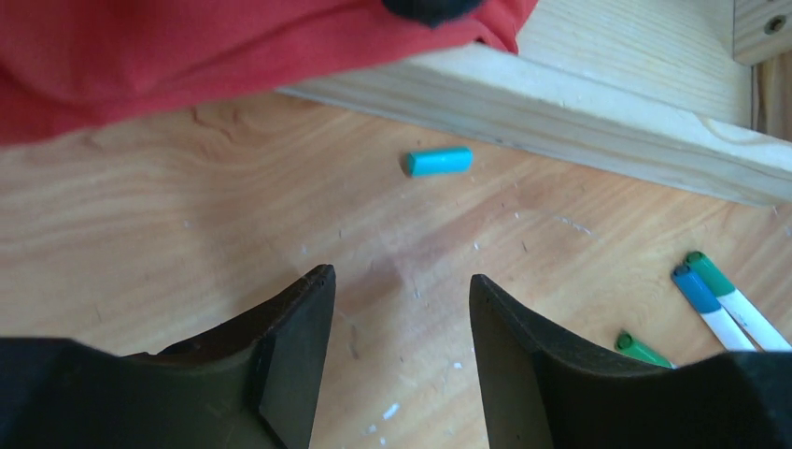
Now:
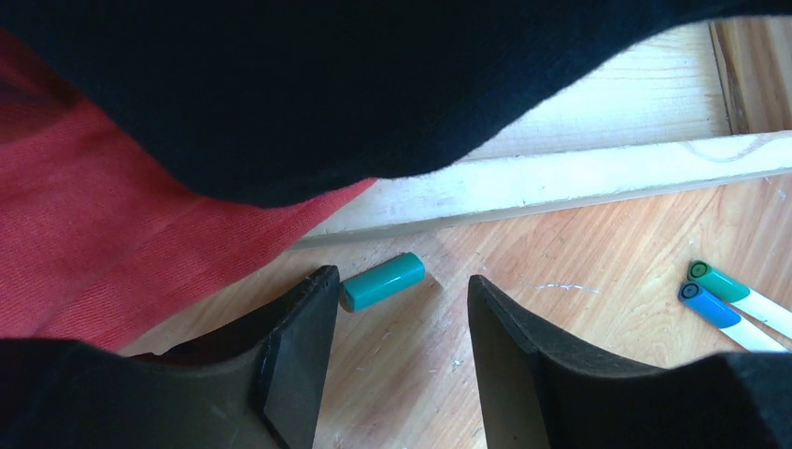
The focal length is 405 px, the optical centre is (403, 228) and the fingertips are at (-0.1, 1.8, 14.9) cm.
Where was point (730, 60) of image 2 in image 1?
[763, 98]
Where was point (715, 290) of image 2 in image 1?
[705, 276]
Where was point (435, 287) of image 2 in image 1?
[473, 183]
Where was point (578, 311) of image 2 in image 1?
[582, 250]
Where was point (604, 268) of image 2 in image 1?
[612, 226]
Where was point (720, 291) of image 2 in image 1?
[709, 279]
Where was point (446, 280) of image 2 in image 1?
[483, 183]
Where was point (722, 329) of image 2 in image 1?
[702, 315]
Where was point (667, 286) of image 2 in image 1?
[663, 263]
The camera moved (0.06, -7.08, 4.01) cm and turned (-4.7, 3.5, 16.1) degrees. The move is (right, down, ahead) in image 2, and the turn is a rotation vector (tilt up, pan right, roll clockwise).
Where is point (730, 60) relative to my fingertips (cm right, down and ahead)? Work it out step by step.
Same point in image 1: (763, 98)
Lens distortion: small
With the camera's turn undone = (763, 98) rotated by (4.7, -3.5, -16.1) degrees = (681, -24)
Parallax in y = -24 - 60 = -84 px
Pixels from centre = -24 - 228 = -252 px
Depth = (focal length * move down - pixels from centre * move ahead) / parallax = (405 * (-7.08) - (-252) * 4.01) / (-84) = (-2867.4 - (-1010.52)) / (-84) = -1856.88 / (-84) = 22.1 cm
Right of the camera: about 18.2 cm
Down from the camera: about -9.3 cm
Offset = (right, down, depth) - fingertips = (18.2, -9.3, 22.1) - (-0.1, 1.8, 14.9) = (18.3, -11.1, 7.2) cm
Between the fingers? no
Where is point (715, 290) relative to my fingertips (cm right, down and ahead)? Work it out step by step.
Same point in image 1: (705, 276)
Lens distortion: small
With the camera's turn undone = (705, 276) rotated by (4.7, -3.5, -16.1) degrees = (666, 163)
Parallax in y = 163 - 290 = -127 px
Pixels from centre = 163 - 228 = -65 px
Depth = (focal length * move down - pixels from centre * move ahead) / parallax = (405 * (-7.08) - (-65) * 4.01) / (-127) = (-2867.4 - (-260.65)) / (-127) = -2606.75 / (-127) = 20.5 cm
Right of the camera: about 16.1 cm
Down from the camera: about 3.2 cm
Offset = (right, down, depth) - fingertips = (16.1, 3.2, 20.5) - (-0.1, 1.8, 14.9) = (16.2, 1.4, 5.6) cm
Between the fingers? no
